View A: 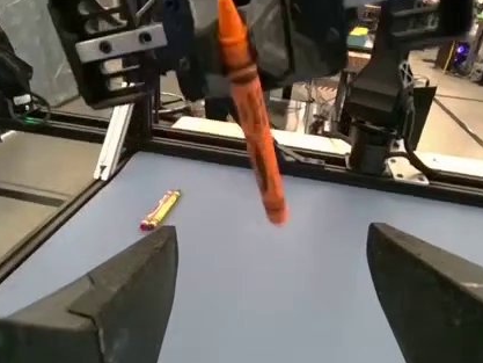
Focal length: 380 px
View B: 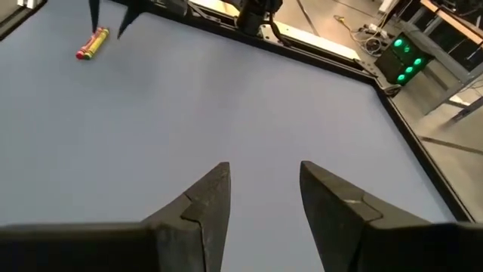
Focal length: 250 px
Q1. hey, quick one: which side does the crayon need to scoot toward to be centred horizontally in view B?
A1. right

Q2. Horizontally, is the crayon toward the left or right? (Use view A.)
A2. left

